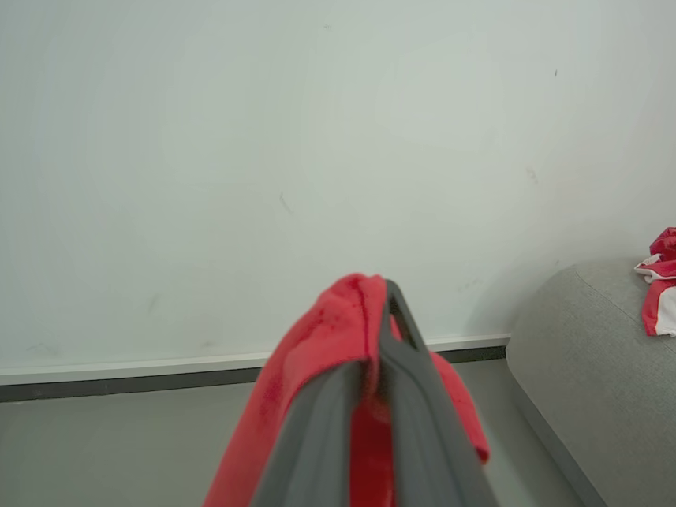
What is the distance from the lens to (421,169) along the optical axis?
2.033 feet

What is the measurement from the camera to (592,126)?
64.0cm

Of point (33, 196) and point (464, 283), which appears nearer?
point (33, 196)

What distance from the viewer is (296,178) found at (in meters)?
0.589

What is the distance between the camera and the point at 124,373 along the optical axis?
2.249 ft

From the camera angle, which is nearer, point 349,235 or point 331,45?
point 331,45

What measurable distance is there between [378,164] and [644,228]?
2.077 feet

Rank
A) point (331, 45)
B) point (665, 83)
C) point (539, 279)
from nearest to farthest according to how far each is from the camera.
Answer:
point (331, 45) < point (665, 83) < point (539, 279)

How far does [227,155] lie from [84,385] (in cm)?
49.2

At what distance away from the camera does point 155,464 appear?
60.3cm

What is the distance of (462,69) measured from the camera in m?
0.555

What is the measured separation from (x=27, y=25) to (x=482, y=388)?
3.056 feet

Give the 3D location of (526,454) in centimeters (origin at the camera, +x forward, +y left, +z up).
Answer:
(66.6, -34.3, -36.7)

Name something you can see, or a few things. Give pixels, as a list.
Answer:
- red garment (320,355)

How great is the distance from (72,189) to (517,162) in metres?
0.683

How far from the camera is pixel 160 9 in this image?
0.458m

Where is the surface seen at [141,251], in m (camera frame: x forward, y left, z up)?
(0.597, 0.296, 0.003)

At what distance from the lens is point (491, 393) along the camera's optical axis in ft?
2.582
